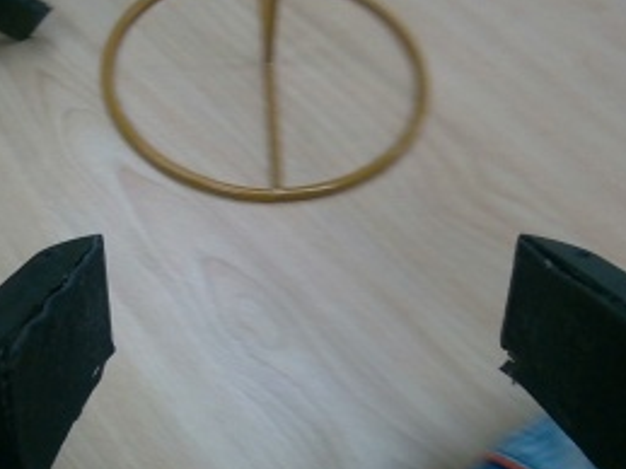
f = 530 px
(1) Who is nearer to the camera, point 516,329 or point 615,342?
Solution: Point 615,342.
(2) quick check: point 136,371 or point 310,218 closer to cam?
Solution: Point 136,371.
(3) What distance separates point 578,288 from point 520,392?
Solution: Approx. 12.8 cm.
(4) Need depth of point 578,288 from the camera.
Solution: Approx. 8.3 cm.
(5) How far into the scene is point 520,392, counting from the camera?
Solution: Approx. 19.6 cm.
